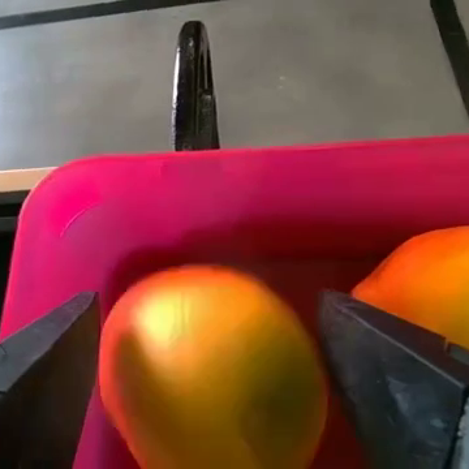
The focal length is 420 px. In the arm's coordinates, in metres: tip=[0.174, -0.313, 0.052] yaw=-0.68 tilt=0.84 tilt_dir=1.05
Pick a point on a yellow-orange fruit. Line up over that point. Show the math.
Yellow-orange fruit: at (210, 365)
Where the gripper would land: (216, 308)
Offset right in the picture ≈ -0.002 m
Offset up in the picture ≈ -0.015 m
Picture right, in the arm's axes = (cos(yaw), sin(yaw)) = (cos(-0.68), sin(-0.68)) = (0.778, -0.629)
Picture up, in the arm's axes = (-sin(yaw), cos(yaw)) = (0.629, 0.778)
Move = offset right × picture right + offset up × picture up = -0.002 × (0.778, -0.629) + (-0.015) × (0.629, 0.778) = (-0.011, -0.010) m
Goal = tip + move = (0.174, -0.313) + (-0.011, -0.010) = (0.163, -0.323) m
Distance to move = √((-0.011)² + (-0.010)²) = 0.015 m
Lined up to begin with (within 0.02 m)? 0.015 < 0.02, so yes
